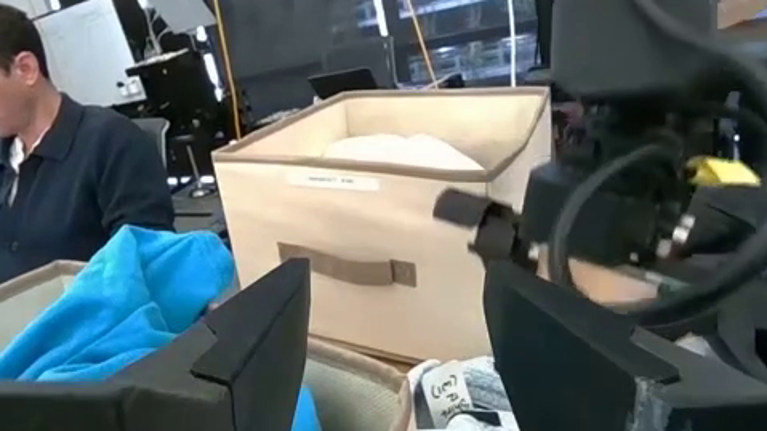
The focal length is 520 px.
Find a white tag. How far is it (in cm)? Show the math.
Location: (445, 388)
Opposite edges: (438, 367), (453, 414)
Size in pixels = √((453 - 438)² + (414 - 367)²) = 49 px
Physical size ≈ 3.5 cm
Depth = focal length · physical size / size in pixels = 520 · 3.5 / 49 = 37.1 cm
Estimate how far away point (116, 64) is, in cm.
346.9
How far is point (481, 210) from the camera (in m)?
0.312
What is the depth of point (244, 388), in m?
0.064
